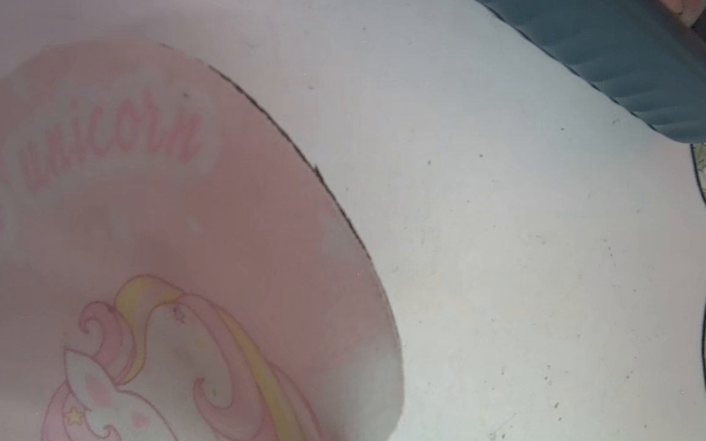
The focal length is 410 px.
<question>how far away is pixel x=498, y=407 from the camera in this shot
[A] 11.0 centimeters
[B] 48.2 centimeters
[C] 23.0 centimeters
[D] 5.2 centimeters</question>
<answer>[C] 23.0 centimeters</answer>
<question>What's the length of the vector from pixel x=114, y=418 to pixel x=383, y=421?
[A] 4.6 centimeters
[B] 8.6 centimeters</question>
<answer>[B] 8.6 centimeters</answer>
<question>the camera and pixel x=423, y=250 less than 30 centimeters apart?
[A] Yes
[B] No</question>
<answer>[A] Yes</answer>
